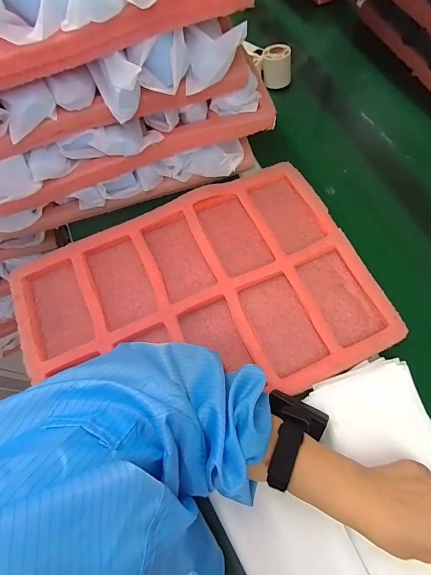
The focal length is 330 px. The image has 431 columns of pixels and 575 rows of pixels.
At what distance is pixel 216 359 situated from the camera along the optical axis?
366mm

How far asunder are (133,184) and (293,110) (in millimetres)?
367

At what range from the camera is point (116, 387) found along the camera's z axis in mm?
265

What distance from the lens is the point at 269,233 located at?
493mm

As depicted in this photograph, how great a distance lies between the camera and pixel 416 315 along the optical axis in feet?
1.487

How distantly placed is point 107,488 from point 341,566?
0.299 metres

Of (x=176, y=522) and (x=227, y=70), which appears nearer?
(x=176, y=522)

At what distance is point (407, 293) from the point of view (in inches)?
18.42

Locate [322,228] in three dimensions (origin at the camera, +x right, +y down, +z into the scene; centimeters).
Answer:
(16.6, -9.0, 49.4)

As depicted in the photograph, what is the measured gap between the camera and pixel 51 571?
0.155 metres

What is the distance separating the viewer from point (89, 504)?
0.182 metres

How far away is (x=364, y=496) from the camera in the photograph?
292 millimetres

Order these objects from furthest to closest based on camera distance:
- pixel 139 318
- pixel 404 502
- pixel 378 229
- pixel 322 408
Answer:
pixel 378 229, pixel 139 318, pixel 322 408, pixel 404 502

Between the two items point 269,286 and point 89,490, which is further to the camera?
point 269,286

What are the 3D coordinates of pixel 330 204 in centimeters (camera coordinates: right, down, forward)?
(19.3, -13.9, 53.5)

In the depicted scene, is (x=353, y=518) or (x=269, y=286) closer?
(x=353, y=518)

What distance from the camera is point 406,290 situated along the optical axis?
1.543 ft

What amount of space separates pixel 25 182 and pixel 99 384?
0.320 m

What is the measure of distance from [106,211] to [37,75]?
21.2 centimetres

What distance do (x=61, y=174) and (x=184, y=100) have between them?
19.3 cm

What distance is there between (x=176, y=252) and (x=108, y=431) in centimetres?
30.8

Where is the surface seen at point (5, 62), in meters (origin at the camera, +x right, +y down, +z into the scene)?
(-0.202, -0.217, 0.330)

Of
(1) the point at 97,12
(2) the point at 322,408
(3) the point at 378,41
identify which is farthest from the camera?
(3) the point at 378,41
